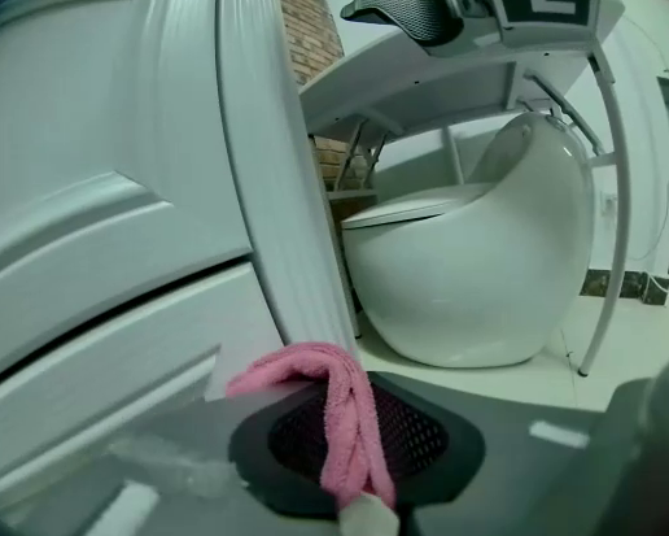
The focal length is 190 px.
Prompt: How far is the spot at pixel 374,412 to the spot at pixel 372,110 in meters?
Response: 0.634

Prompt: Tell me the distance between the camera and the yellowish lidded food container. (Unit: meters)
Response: Yellowish lidded food container not found.

Prompt: I'd like to know the distance between the spot at pixel 243,238 and the spot at pixel 182,268. (Unit: meters)
Response: 0.031

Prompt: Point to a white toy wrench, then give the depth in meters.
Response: Not in view.

